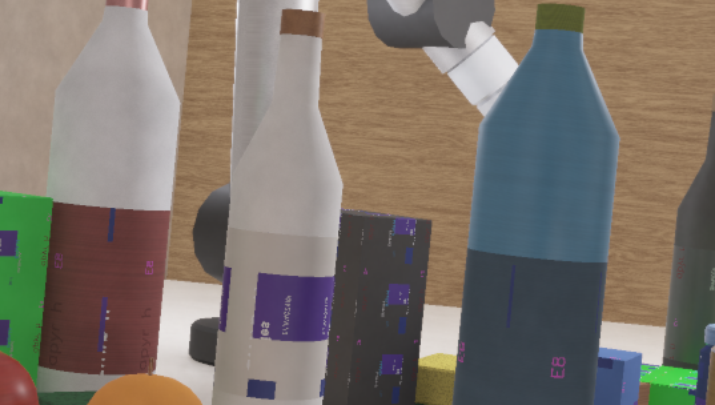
[request] Which of these two is further from the camera: pixel (173, 307), pixel (159, 313)? Answer in a sentence.
[reply] Comparing pixel (173, 307) with pixel (159, 313), the object at greater depth is pixel (173, 307).
[request] Which of these two is further from the camera: pixel (605, 156), pixel (495, 60)? Answer in a sentence.
[reply] Comparing pixel (605, 156) with pixel (495, 60), the object at greater depth is pixel (495, 60).
[request] Which of these two is further from the camera: pixel (654, 379), the bottle seen at (108, 204)? Answer in a sentence.
[reply] Comparing pixel (654, 379) with the bottle seen at (108, 204), the object at greater depth is pixel (654, 379).
[request] how far the bottle seen at (108, 204) from pixel (494, 208)
Measure in cm. Answer in a sentence.
[reply] The vector from the bottle seen at (108, 204) to pixel (494, 208) has a length of 27.7 cm.
